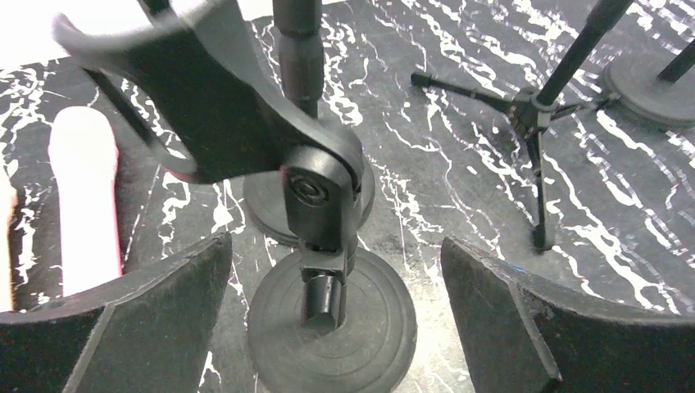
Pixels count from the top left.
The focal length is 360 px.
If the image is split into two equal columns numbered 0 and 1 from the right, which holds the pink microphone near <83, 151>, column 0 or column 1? column 1
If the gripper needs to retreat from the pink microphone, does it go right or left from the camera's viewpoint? right
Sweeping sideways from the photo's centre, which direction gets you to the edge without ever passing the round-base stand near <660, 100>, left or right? left
